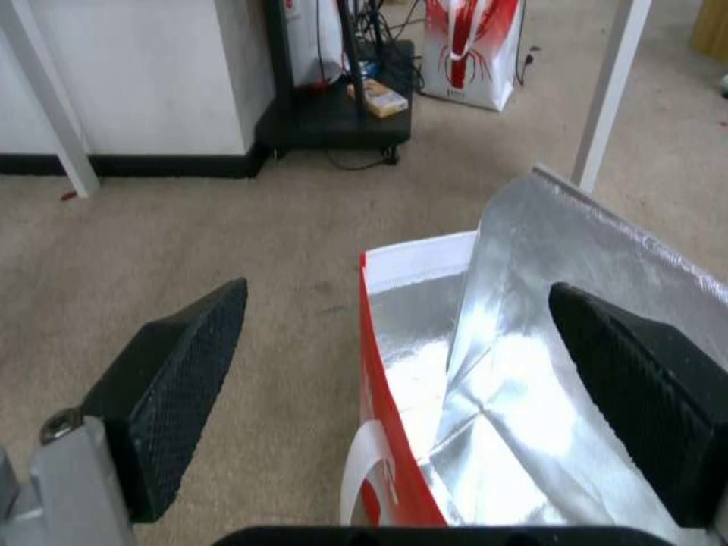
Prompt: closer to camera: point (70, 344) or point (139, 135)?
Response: point (70, 344)

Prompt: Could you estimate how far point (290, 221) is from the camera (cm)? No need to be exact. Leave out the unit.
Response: 82

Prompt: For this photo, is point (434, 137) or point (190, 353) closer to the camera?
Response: point (190, 353)

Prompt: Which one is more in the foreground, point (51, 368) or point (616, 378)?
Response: point (616, 378)

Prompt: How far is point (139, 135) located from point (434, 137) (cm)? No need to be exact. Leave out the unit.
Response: 79

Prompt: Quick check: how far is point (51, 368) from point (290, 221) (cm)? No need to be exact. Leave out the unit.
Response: 46

